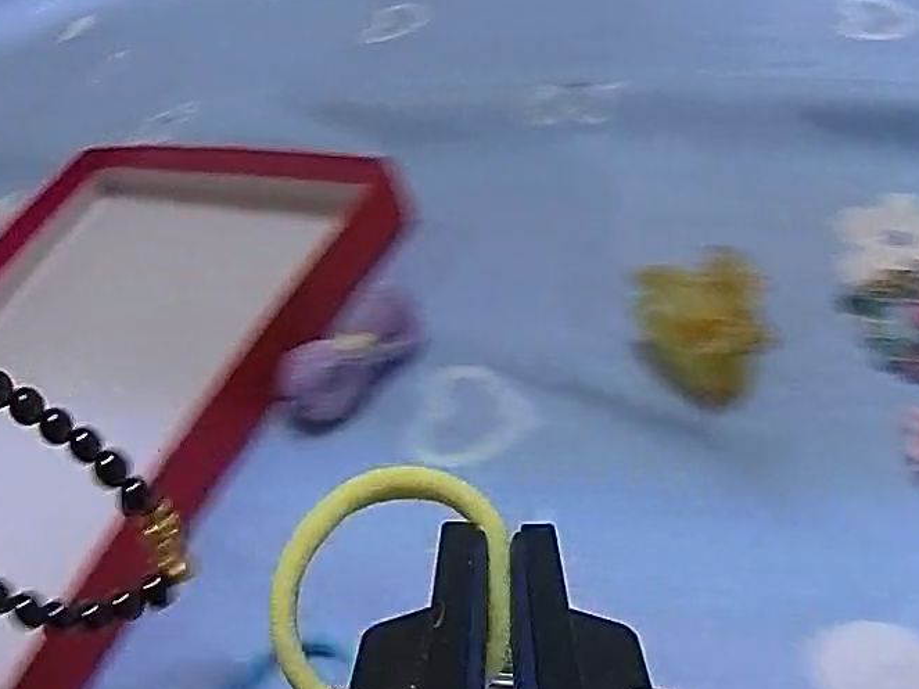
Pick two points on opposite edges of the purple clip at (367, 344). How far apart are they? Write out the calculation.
Actual span ≈ 5.1 cm
Edges: (288, 409), (412, 308)
Span in the image = √((412 − 288)² + (409 − 308)²) = 160 px
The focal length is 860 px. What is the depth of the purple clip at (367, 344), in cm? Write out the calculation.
Depth = focal length × actual span ÷ span in the image = 860 × 5.1 ÷ 160 = 27.4 cm
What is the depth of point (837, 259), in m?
0.251
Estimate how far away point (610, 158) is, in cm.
31.2
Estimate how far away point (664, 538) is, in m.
0.209
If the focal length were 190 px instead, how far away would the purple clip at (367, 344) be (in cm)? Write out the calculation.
Depth = focal length × actual span ÷ span in the image = 190 × 5.1 ÷ 160 = 6.1 cm
